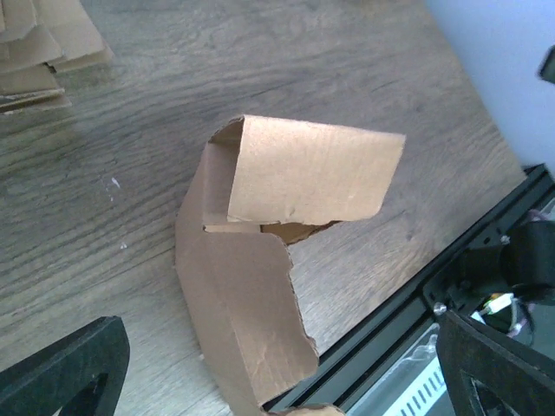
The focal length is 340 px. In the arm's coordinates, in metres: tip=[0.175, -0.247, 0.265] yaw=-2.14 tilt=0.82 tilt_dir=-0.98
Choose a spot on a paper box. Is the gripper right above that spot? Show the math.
Paper box: at (276, 181)
Going straight down, the gripper lands at: (177, 322)
Offset right in the image ≈ 0.015 m
Offset up in the image ≈ 0.064 m
Image right, in the arm's axes = (cos(yaw), sin(yaw)) = (cos(-2.14), sin(-2.14)) = (-0.539, -0.842)
Image up, in the arm's axes = (-sin(yaw), cos(yaw)) = (0.842, -0.539)
Move = offset right × image right + offset up × image up = 0.015 × (-0.539, -0.842) + 0.064 × (0.842, -0.539) = (0.046, -0.047) m
New position = tip + move = (0.175, -0.247) + (0.046, -0.047) = (0.221, -0.294) m
Distance to move = √(0.046² + (-0.047)²) = 0.066 m
Lined up (within 0.02 m)? 0.066 ≥ 0.02, so no
